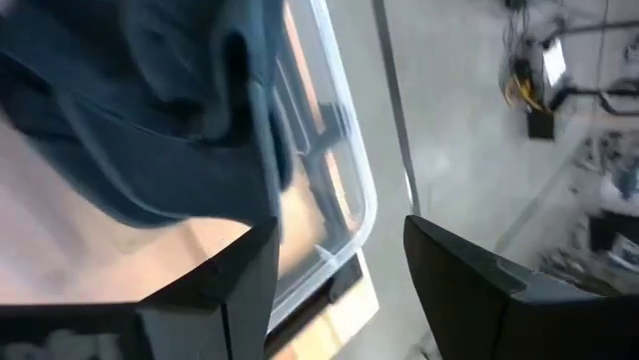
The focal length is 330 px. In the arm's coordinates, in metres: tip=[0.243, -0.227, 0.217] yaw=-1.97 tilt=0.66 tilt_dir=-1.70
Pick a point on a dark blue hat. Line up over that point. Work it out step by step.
Dark blue hat: at (149, 110)
Going straight down, the gripper lands at: (205, 173)
Offset right in the image ≈ -0.028 m
Offset up in the image ≈ 0.043 m
Image right, in the arm's axes = (cos(yaw), sin(yaw)) = (cos(-1.97), sin(-1.97)) = (-0.389, -0.921)
Image up, in the arm's axes = (-sin(yaw), cos(yaw)) = (0.921, -0.389)
Move = offset right × image right + offset up × image up = -0.028 × (-0.389, -0.921) + 0.043 × (0.921, -0.389) = (0.050, 0.009) m
Goal = tip + move = (0.243, -0.227) + (0.050, 0.009) = (0.293, -0.218) m
Distance to move = √(0.050² + 0.009²) = 0.051 m
Lined up already (within 0.02 m)? 0.051 ≥ 0.02, so no
